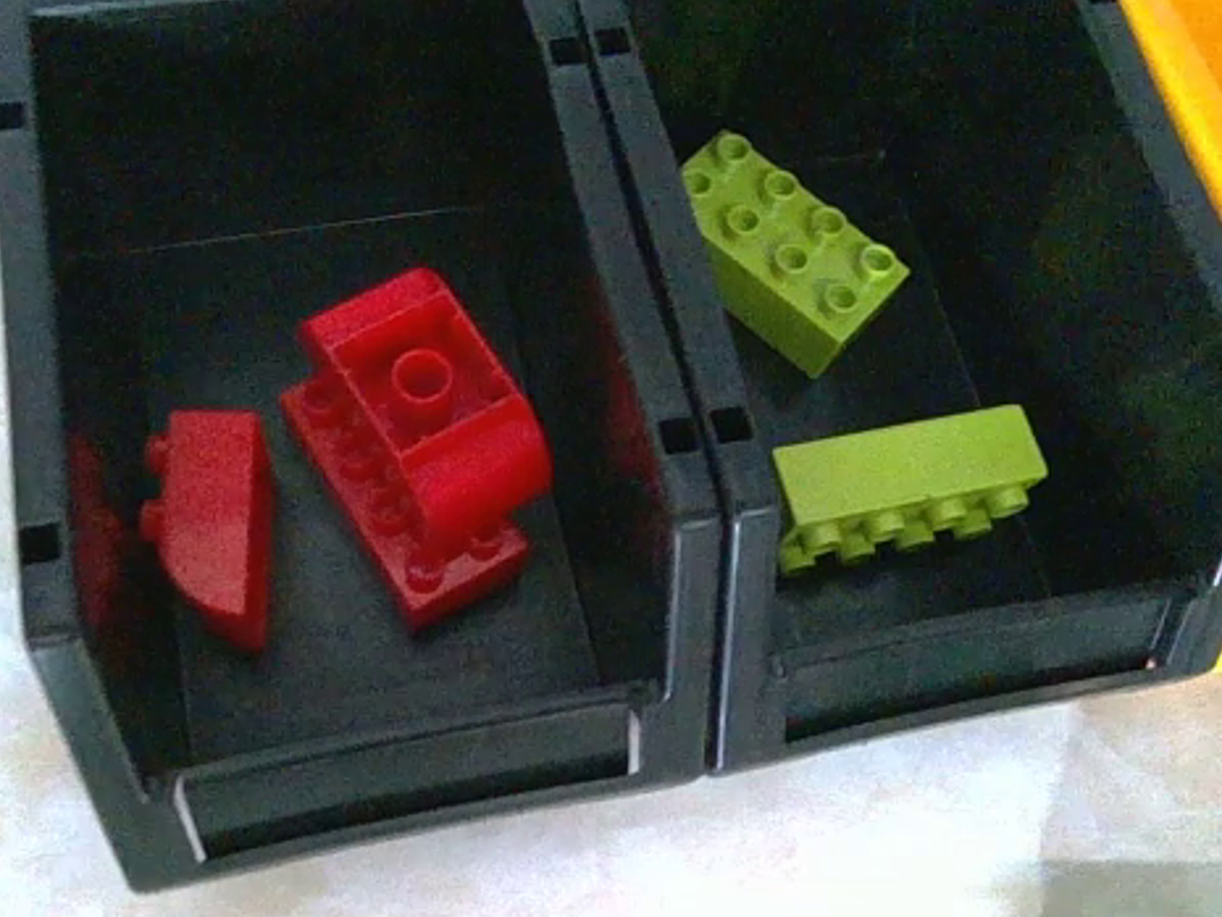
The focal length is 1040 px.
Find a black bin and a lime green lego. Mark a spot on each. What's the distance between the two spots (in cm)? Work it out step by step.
Black bin: at (224, 156), depth ≈ 25.1 cm
Lime green lego: at (902, 484), depth ≈ 23.5 cm
Gap across the image ≈ 17.9 cm
Depth gap = 25.1 - 23.5 = 1.6 cm
Straight-line distance = √(gap across the image² + depth gap²) = √(17.9² + 1.6²) = 18.0 cm
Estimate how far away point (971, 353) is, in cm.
27.9
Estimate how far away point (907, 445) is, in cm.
23.8
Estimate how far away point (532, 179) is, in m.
0.232
